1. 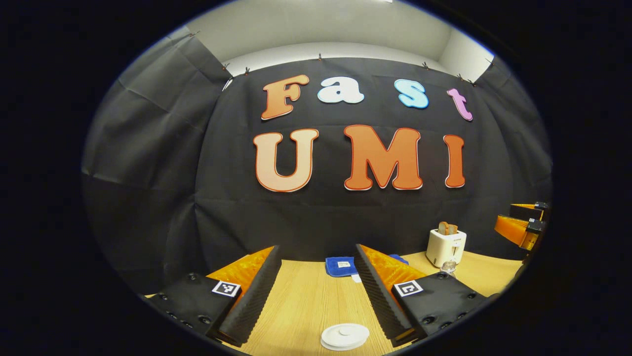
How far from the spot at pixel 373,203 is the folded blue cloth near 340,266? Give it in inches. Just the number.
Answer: 12.9
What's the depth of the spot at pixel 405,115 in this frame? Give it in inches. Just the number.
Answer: 23.8
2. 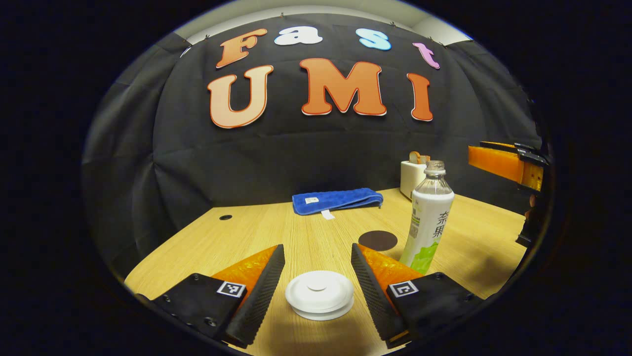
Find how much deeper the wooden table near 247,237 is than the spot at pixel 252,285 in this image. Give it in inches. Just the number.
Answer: 12.6
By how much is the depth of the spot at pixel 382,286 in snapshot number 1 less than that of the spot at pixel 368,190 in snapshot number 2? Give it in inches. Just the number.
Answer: 22.4
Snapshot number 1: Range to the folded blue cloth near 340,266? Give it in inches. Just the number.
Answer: 22.3
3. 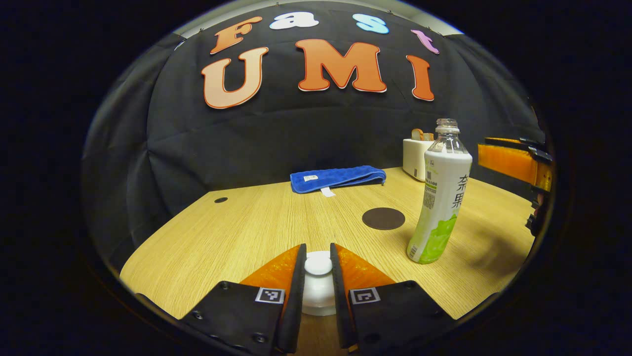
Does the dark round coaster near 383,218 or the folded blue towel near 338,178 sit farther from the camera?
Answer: folded blue towel
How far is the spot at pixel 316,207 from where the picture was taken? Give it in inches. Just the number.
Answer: 16.8
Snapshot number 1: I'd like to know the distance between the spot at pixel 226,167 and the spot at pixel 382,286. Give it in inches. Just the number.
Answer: 30.3
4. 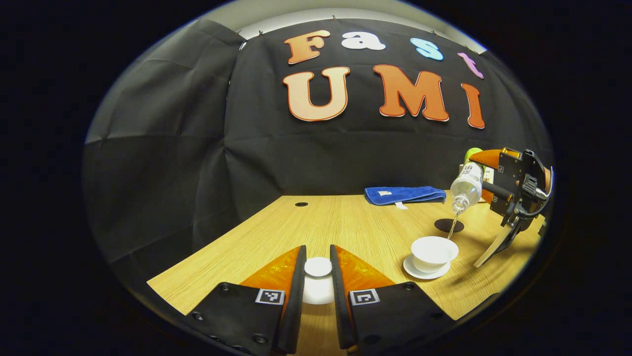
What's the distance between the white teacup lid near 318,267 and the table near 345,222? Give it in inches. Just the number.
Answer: 14.6
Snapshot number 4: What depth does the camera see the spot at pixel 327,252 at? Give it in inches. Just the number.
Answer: 11.9
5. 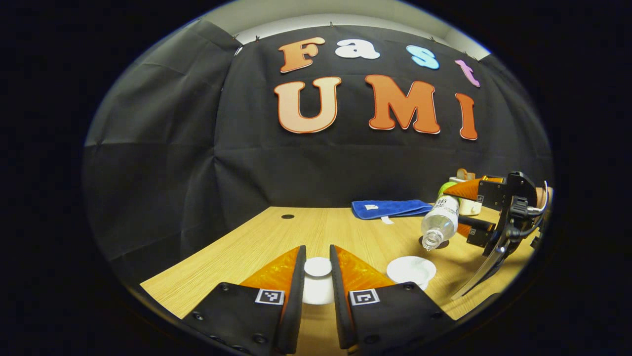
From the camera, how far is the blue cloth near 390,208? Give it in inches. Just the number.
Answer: 24.0
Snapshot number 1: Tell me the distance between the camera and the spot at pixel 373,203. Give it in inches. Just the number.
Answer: 24.0
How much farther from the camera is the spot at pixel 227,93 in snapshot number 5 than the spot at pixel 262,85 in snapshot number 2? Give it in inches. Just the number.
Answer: 3.8
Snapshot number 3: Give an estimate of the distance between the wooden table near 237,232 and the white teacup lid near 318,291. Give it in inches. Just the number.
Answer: 11.7
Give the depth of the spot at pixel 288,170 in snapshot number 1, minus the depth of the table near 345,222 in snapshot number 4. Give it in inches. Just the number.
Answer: 7.8
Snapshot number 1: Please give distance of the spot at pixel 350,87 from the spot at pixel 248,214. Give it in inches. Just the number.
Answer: 33.6
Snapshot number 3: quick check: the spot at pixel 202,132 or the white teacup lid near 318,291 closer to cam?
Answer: white teacup lid near 318,291
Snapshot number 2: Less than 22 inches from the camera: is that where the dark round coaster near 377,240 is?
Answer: Yes
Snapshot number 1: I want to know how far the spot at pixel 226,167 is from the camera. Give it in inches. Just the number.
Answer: 26.1
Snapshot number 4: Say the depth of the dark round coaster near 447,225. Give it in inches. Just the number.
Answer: 12.7
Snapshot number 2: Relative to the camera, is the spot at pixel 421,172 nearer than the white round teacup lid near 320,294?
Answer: No
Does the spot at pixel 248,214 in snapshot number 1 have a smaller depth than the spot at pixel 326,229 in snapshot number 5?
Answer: No
